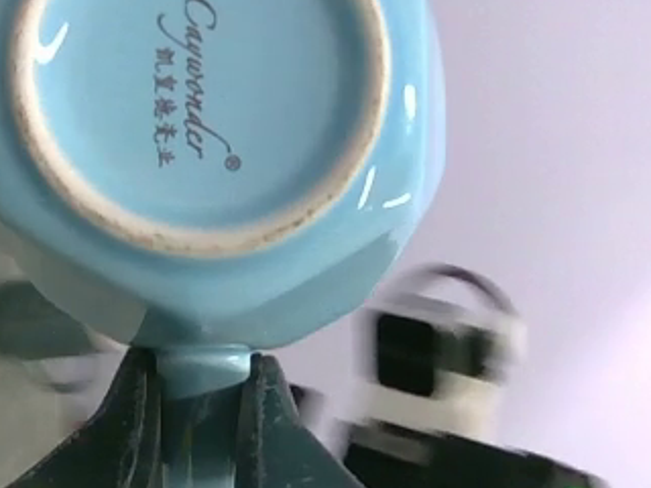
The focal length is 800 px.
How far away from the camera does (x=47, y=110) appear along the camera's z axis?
3.99 inches

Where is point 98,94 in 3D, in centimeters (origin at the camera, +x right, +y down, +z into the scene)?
(-3.0, -2.0, 10.4)

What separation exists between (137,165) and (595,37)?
739 mm

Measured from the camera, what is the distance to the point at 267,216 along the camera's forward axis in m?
0.104

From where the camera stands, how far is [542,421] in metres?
0.821

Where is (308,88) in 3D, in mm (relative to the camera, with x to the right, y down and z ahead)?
(-2, -21, 107)

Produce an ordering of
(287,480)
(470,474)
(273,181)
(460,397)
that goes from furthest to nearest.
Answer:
(460,397) → (470,474) → (273,181) → (287,480)

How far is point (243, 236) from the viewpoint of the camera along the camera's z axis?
10.3 cm

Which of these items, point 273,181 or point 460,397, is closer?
point 273,181

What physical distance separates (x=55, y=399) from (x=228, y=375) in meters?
0.712

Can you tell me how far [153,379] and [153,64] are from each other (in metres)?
0.046

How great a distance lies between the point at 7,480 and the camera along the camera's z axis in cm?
65.5

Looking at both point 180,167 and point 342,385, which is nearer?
point 180,167

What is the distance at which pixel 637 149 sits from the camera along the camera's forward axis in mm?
779

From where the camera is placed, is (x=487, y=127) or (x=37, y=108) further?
(x=487, y=127)

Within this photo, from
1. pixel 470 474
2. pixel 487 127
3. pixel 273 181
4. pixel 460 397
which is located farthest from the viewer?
pixel 487 127

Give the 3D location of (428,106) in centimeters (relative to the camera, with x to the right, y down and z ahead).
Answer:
(1.4, -1.9, 11.1)

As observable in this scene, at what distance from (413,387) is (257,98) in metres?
0.287

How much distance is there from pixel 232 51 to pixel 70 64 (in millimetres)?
22

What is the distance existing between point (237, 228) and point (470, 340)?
283mm

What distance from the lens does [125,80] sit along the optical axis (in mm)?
105

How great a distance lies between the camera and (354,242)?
0.353 ft

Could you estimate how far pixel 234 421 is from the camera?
10.3cm
